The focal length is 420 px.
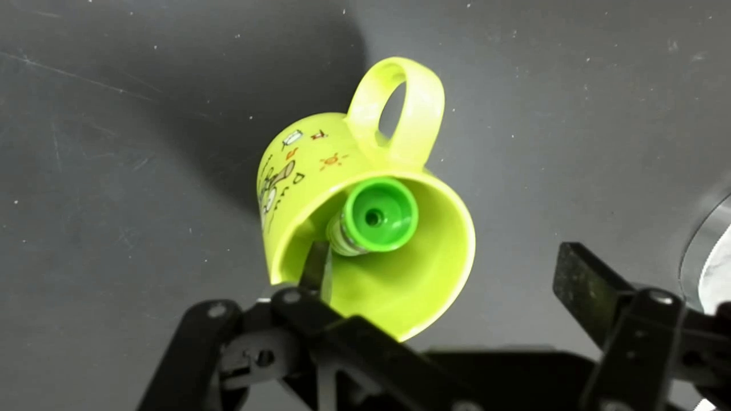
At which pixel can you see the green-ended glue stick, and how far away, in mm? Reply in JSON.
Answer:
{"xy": [394, 225], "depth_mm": 159}

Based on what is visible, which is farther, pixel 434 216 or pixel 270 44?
pixel 270 44

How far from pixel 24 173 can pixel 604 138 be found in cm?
35.1

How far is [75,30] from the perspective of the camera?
0.184 meters

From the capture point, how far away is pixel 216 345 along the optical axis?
9.4 cm

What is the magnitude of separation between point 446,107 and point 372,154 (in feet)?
0.350

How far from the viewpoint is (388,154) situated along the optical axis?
16.6 centimetres

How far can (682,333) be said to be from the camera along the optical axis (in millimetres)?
98

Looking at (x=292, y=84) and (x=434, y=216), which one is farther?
(x=292, y=84)

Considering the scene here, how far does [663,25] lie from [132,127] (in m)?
0.327

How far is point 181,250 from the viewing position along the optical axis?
9.51 inches

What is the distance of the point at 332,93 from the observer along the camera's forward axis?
0.752 feet

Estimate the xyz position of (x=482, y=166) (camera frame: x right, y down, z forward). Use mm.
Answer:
(77, -28, 280)

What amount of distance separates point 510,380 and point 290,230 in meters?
0.090

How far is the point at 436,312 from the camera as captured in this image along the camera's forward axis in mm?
188

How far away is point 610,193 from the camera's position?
327 millimetres

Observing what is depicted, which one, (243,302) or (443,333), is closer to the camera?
(243,302)

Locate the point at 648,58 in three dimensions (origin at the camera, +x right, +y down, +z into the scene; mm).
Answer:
(189, -101, 282)
